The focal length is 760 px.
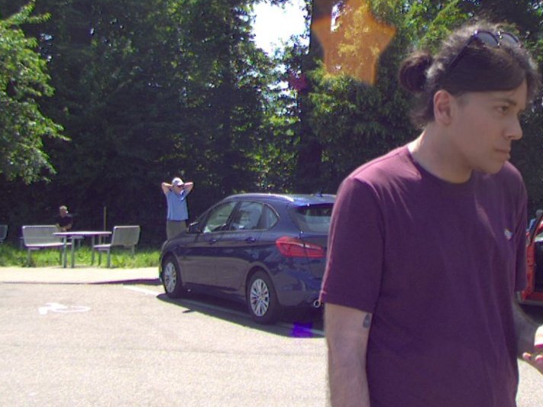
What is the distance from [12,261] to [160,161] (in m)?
15.8

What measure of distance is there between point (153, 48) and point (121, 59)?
222cm

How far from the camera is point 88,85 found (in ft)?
84.7

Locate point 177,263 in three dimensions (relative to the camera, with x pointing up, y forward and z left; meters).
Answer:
(-0.86, 11.38, 1.40)

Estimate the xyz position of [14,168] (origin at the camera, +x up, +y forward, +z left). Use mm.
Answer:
(845, 18828, 6294)

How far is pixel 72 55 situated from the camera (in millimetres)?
26535

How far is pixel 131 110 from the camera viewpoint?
27232mm

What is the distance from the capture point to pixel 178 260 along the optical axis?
37.0ft

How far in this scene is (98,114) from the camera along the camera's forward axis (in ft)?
85.7

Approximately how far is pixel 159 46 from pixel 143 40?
0.61 meters

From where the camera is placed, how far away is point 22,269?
15.5 m

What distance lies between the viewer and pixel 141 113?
27.3 metres

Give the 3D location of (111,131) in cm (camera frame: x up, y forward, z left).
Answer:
(250, 2765, 578)

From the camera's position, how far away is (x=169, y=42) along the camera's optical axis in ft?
93.7

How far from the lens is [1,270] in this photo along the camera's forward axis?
1538 cm
